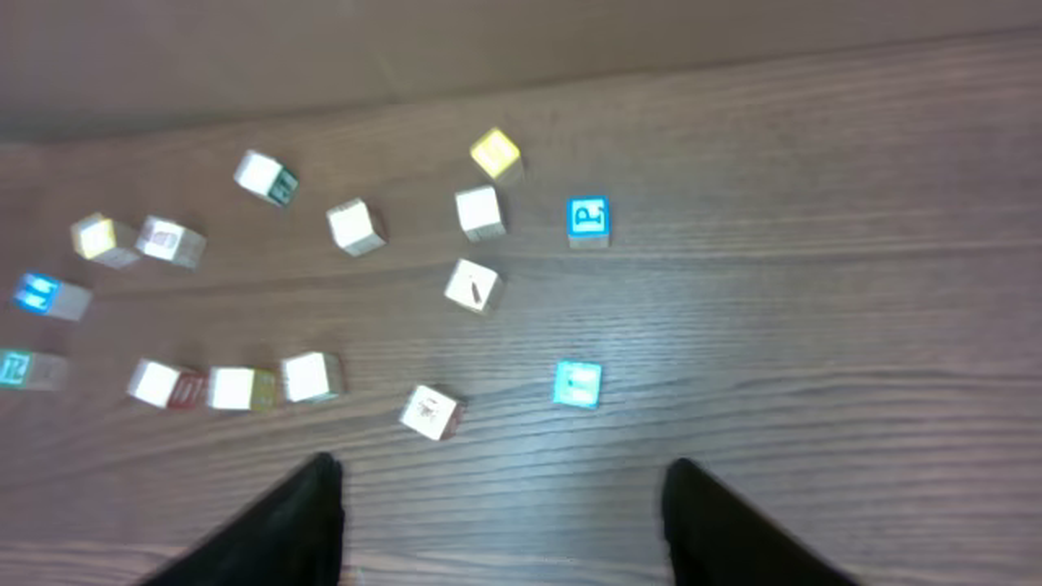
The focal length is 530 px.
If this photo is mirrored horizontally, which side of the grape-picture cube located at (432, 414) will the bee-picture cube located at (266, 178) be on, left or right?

right

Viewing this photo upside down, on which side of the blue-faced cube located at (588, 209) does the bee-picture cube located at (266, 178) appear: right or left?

right

